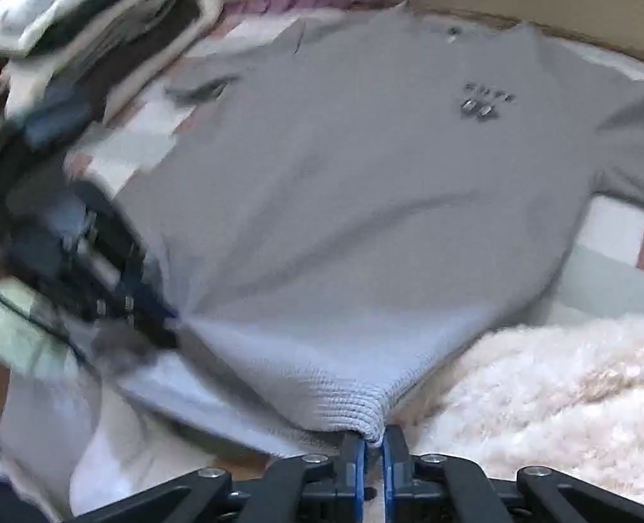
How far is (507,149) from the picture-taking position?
0.443m

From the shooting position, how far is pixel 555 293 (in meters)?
0.341

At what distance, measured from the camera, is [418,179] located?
0.445 metres

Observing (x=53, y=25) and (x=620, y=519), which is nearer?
(x=620, y=519)

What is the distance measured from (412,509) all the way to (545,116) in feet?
1.618

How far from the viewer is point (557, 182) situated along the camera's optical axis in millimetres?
402

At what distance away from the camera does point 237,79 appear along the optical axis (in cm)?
65.9

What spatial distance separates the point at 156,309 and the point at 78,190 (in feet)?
0.346

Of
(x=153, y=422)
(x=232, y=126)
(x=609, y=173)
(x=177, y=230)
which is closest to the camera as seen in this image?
(x=153, y=422)

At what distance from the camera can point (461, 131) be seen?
476 millimetres

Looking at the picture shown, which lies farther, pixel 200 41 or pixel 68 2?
pixel 200 41

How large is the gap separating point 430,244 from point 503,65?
313 millimetres

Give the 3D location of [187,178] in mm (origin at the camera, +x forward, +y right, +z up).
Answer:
(556, -164, 104)

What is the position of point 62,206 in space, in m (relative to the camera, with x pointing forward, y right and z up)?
(0.282, -0.174, 0.041)

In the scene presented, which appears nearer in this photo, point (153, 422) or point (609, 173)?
point (153, 422)

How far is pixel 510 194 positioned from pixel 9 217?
397mm

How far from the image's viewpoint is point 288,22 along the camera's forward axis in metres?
0.781

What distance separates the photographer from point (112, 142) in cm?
70.5

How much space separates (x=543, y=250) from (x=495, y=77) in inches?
10.89

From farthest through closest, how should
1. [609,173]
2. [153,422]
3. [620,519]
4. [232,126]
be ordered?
[232,126]
[609,173]
[153,422]
[620,519]

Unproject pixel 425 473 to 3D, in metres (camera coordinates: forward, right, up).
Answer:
(0.091, 0.021, -0.045)

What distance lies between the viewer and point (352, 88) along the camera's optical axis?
57.7 centimetres

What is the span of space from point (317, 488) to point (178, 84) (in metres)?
0.746
